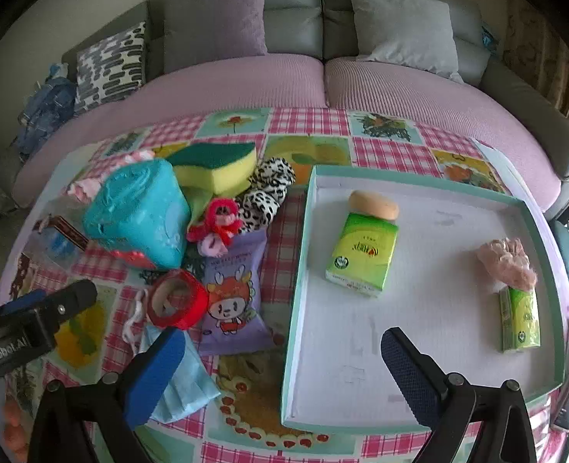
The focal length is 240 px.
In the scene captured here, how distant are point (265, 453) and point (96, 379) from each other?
7.00 inches

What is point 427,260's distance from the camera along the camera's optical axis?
19.1 centimetres

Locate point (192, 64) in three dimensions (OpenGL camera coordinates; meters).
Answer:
(-0.330, 0.629, -0.673)

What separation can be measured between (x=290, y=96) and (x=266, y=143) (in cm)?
20.2

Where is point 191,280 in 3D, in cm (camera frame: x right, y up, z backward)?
(-7.4, -3.8, -17.5)

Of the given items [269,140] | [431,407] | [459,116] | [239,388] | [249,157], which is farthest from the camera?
[459,116]

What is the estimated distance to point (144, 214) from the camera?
14.9cm

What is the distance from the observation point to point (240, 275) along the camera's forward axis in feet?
0.59

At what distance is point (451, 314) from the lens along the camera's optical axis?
6.22 inches

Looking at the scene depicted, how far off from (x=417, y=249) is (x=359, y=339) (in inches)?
4.00

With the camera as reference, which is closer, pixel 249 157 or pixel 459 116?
pixel 249 157

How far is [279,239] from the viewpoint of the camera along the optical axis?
22.2 cm

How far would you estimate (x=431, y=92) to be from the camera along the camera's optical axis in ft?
1.46

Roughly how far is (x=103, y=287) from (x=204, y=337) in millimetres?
150

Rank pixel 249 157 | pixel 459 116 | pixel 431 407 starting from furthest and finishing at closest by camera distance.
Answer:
pixel 459 116, pixel 249 157, pixel 431 407

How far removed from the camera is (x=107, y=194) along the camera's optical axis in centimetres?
15.6

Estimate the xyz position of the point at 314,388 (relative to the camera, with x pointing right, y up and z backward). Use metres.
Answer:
(0.022, -0.112, -0.143)

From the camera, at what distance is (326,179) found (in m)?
0.24

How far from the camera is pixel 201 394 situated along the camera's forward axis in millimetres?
132

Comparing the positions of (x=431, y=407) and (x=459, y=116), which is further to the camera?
(x=459, y=116)

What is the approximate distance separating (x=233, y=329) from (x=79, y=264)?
24.6 cm

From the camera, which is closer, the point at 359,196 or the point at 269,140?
the point at 359,196

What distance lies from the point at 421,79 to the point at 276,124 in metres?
0.52
